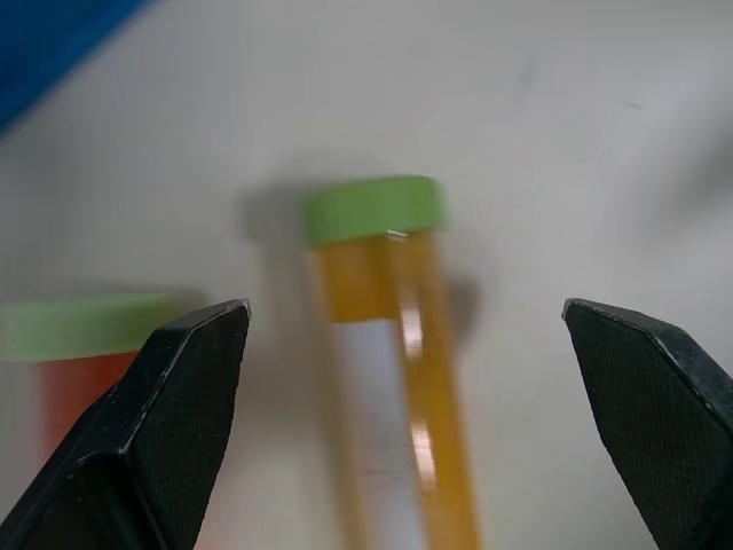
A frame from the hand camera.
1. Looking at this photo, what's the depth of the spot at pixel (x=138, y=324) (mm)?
102 mm
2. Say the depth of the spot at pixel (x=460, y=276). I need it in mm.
121 mm
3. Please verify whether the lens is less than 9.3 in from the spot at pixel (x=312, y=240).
yes
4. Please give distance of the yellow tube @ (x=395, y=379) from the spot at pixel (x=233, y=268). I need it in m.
0.05 m
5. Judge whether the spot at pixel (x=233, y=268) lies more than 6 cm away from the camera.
yes
